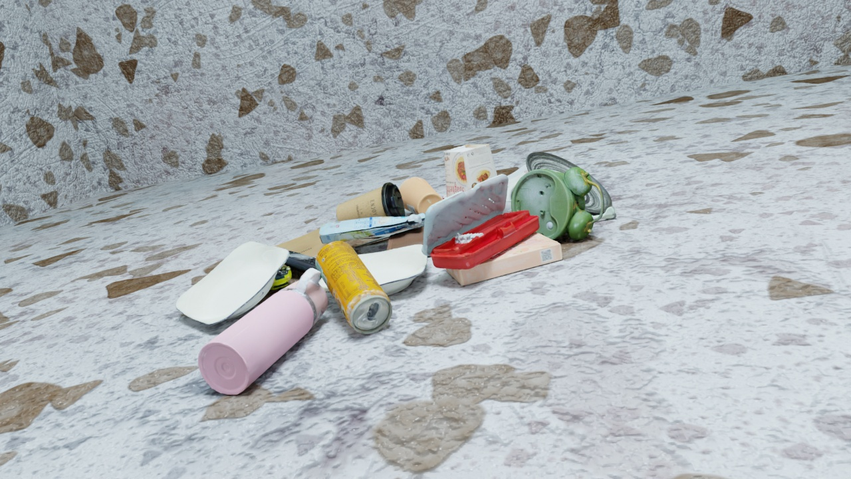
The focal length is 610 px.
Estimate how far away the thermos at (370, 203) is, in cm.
128.2
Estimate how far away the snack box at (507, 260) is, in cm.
90.3
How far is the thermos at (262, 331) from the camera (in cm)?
73.6
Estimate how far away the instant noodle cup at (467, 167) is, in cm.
132.9
